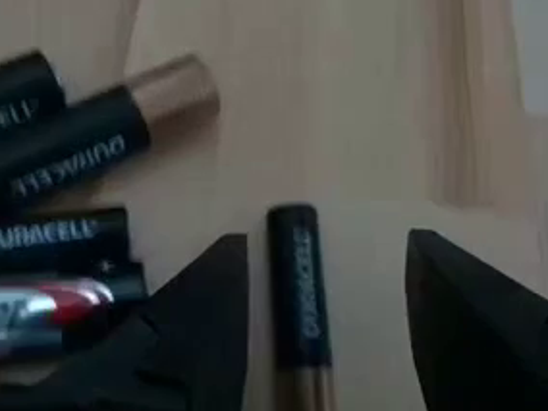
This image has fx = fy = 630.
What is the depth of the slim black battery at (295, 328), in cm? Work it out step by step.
Physical size ~ 1.0 cm
Endpoints: (272, 330), (329, 327)
Apparent size = sqrt((329 - 272)**2 + (330 - 327)**2) = 57 px
Distance = focal length * physical size / apparent size = 630 * 1.0 / 57 = 11.1 cm
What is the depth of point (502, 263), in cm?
13.1
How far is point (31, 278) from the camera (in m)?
0.105
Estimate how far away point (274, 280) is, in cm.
11.5
